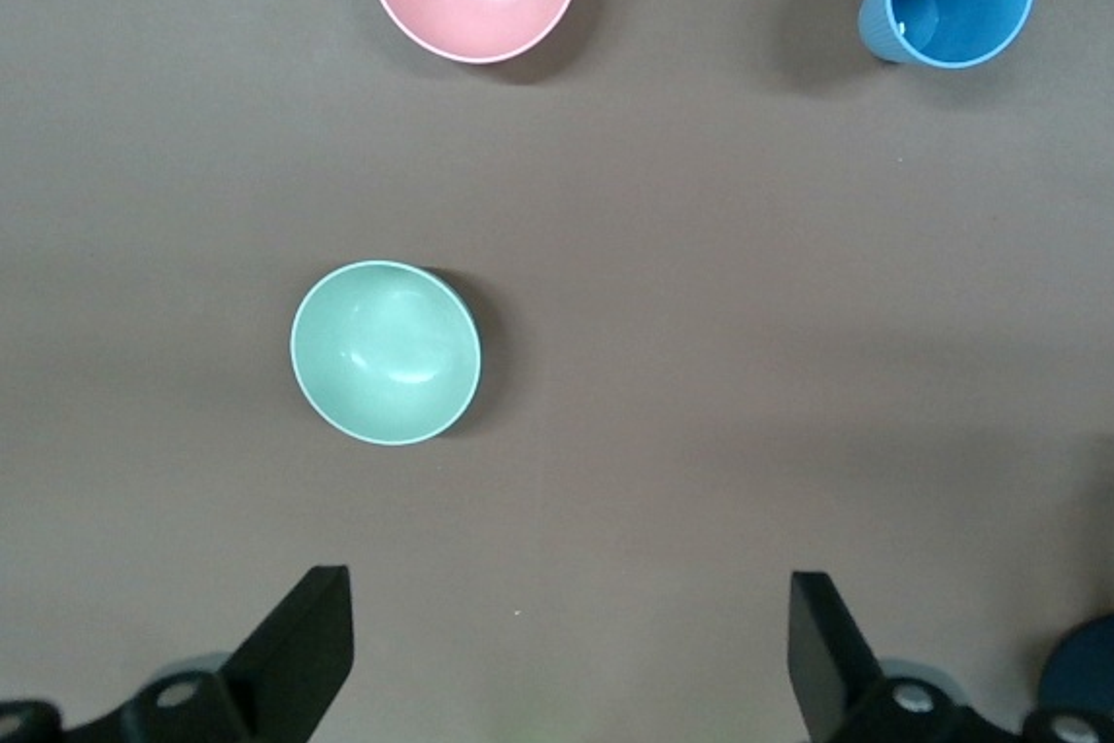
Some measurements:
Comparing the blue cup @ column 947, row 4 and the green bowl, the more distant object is the green bowl.
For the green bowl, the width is 13.1 cm.
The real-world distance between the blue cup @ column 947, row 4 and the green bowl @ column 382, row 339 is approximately 46.4 cm.
